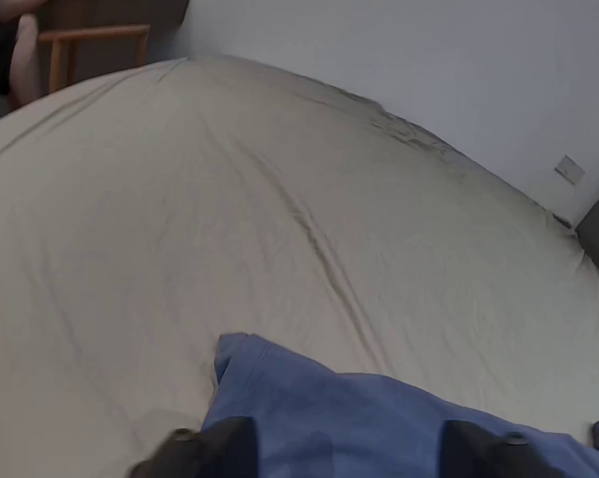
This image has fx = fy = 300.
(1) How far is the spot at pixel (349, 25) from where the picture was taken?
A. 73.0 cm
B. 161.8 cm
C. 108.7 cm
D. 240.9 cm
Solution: C
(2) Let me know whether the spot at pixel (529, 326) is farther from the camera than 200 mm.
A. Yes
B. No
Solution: A
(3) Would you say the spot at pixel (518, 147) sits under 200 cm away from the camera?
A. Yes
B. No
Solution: A
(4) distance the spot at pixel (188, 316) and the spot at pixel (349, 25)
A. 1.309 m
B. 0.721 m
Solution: A
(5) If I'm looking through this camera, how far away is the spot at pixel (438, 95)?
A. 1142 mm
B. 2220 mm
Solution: A
